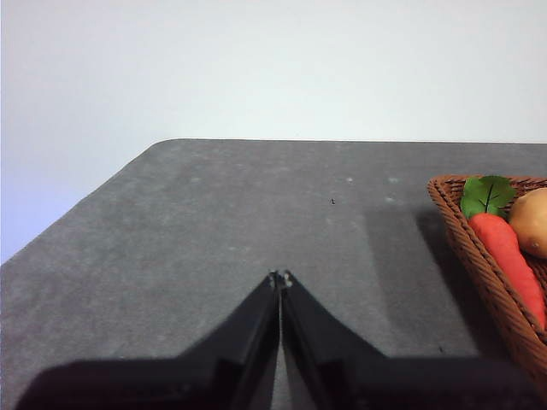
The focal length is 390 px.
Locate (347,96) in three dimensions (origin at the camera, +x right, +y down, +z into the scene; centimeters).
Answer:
(12.6, -20.4, 72.5)

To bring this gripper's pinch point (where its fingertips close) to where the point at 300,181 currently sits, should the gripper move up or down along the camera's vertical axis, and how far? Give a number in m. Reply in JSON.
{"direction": "up", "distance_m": 0.063}

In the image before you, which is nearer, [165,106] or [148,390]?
[148,390]

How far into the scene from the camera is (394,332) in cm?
30.5

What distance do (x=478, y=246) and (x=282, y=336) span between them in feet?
0.782

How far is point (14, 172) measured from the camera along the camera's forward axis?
818 mm

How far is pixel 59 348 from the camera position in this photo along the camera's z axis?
0.291m

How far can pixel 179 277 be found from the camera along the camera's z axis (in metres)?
0.368

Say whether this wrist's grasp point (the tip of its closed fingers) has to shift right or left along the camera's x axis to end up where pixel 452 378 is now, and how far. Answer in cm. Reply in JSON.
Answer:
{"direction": "right", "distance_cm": 2.4}

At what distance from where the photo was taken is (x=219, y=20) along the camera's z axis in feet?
2.248

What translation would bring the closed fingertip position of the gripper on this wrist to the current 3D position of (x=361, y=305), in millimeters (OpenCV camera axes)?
(70, 59, 201)

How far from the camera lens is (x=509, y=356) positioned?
0.278 m

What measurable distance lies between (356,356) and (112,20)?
782 millimetres

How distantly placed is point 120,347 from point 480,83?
71.2cm

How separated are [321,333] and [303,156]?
24.01 inches

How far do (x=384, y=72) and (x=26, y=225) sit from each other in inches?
32.21

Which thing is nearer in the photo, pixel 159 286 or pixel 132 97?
pixel 159 286

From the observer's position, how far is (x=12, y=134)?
78.7 cm

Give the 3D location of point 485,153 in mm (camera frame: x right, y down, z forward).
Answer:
(363, -92, 689)

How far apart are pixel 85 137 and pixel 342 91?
1.697ft

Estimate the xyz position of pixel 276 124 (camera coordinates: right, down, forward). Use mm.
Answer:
(-7, -158, 755)

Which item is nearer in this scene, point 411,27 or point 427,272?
point 427,272

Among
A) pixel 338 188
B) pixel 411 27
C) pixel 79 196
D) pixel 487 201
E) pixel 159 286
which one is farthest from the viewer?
pixel 79 196

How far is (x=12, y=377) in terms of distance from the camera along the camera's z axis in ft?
0.875

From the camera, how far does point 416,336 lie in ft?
0.990

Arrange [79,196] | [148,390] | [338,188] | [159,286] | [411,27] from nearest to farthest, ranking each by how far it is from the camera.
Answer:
[148,390] < [159,286] < [338,188] < [411,27] < [79,196]

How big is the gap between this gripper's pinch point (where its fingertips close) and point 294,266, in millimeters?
254
